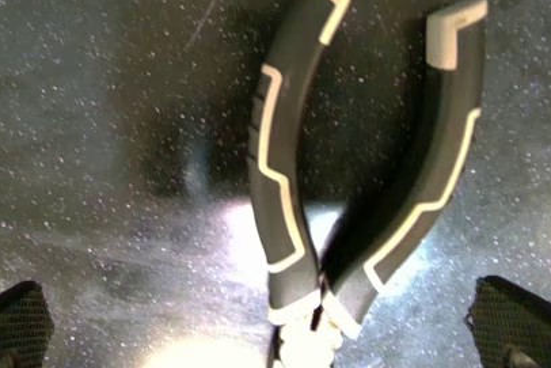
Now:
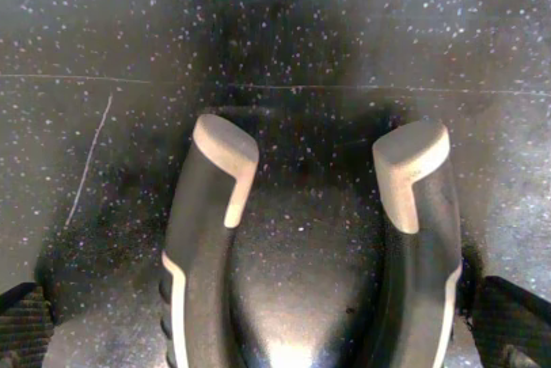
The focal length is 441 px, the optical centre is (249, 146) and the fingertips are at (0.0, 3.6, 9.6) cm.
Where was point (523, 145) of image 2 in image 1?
[538, 40]
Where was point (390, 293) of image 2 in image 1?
[422, 129]
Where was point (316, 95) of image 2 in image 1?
out of view
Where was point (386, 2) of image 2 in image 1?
out of view
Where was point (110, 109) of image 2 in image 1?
out of view
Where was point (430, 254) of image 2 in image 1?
[460, 90]
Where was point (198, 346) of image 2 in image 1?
[279, 141]
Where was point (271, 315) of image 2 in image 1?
[324, 151]
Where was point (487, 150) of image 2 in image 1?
[511, 39]
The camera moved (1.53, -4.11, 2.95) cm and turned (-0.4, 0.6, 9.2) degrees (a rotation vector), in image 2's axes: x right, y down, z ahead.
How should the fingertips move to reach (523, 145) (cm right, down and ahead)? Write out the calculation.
In image 1: (538, 40)
Lens distortion: small
Without the rotation = (538, 40) rotated by (0.4, -0.6, -9.2) degrees = (511, -7)
Parallax in y = -7 - 145 = -152 px
Pixels from centre = -7 - 146 = -153 px
Depth = (focal length * move down - pixels from centre * move ahead) / parallax = (441 * (-4.11) - (-153) * 2.95) / (-152) = (-1812.51 - (-451.35)) / (-152) = -1361.16 / (-152) = 9.0 cm
Right of the camera = (x - centre x) * depth / focal length = (523 - 249) * 9.0 / 441 = 5.6 cm
Down from the camera = (y - centre y) * depth / focal length = (145 - 146) * 9.0 / 441 = 0.0 cm
From the fingertips = (right, down, depth) - fingertips = (5.6, 0.0, 9.0) - (0.0, 3.6, 9.6) = (5.6, -3.6, -0.6) cm
Would closing now pinch that exact spot? no
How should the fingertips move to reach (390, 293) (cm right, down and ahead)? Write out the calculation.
In image 1: (422, 129)
Lens distortion: small
Without the rotation = (422, 129) rotated by (0.4, -0.6, -9.2) degrees = (412, 99)
Parallax in y = 99 - 293 = -194 px
Pixels from centre = 99 - 146 = -47 px
Depth = (focal length * move down - pixels from centre * move ahead) / parallax = (441 * (-4.11) - (-47) * 2.95) / (-194) = (-1812.51 - (-138.65)) / (-194) = -1673.86 / (-194) = 8.6 cm
Right of the camera = (x - centre x) * depth / focal length = (390 - 249) * 8.6 / 441 = 2.7 cm
Down from the camera = (y - centre y) * depth / focal length = (293 - 146) * 8.6 / 441 = 2.9 cm
From the fingertips = (right, down, depth) - fingertips = (2.7, 2.9, 8.6) - (0.0, 3.6, 9.6) = (2.7, -0.7, -1.0) cm
Would closing now pinch that exact spot? maybe
